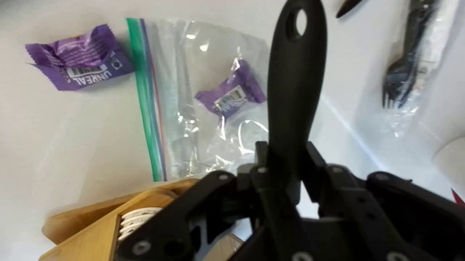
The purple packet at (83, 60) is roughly 4 cm across.
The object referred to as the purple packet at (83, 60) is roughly 7 cm long.
